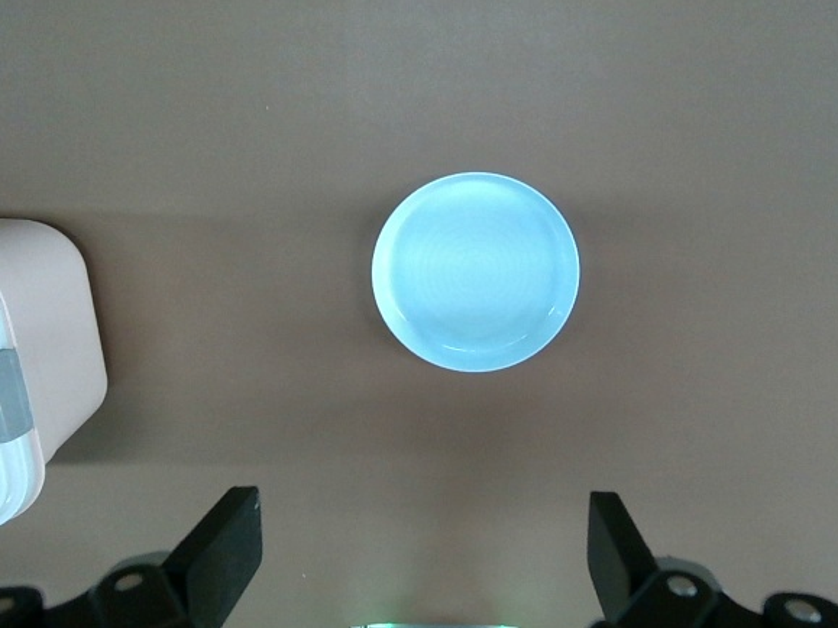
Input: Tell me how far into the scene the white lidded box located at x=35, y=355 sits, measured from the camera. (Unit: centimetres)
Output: 40.9 centimetres
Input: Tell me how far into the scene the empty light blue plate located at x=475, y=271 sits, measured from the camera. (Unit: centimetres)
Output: 51.3 centimetres
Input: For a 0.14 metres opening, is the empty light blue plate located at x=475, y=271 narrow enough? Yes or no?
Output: no
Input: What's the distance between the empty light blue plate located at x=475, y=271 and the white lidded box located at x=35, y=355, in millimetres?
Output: 349 millimetres
